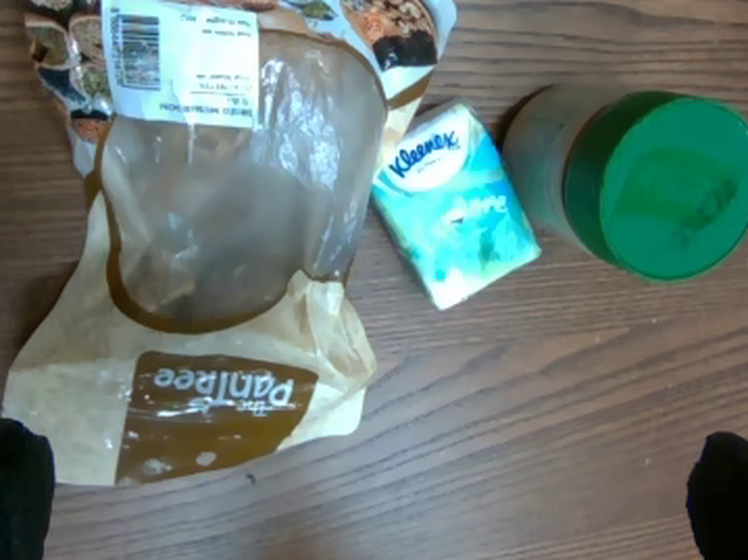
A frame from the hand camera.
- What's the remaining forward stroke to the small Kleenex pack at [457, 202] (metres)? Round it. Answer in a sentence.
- For the fingertips to be even with the small Kleenex pack at [457, 202], the arm must advance 0.18 m.
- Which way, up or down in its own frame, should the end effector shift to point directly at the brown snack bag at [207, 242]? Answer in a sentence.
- In the tool frame, pointing straight at the brown snack bag at [207, 242] requires the gripper to move down.
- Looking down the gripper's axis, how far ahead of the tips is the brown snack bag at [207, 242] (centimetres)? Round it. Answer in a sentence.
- To be level with the brown snack bag at [207, 242], the gripper must still advance 16 cm.
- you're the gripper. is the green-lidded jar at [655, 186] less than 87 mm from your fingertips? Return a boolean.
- False
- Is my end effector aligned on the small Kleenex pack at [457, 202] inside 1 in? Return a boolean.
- False
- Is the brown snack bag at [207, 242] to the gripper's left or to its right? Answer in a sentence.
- The lateral correction needed for the brown snack bag at [207, 242] is to the left.
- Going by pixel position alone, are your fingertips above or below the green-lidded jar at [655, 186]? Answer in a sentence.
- The fingertips appear below the green-lidded jar at [655, 186] in the shot.
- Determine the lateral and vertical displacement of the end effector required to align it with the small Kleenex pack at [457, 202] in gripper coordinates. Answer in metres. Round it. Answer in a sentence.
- The alignment correction needed for the small Kleenex pack at [457, 202] in the end effector's frame is 0.04 m to the right and 0.04 m down.
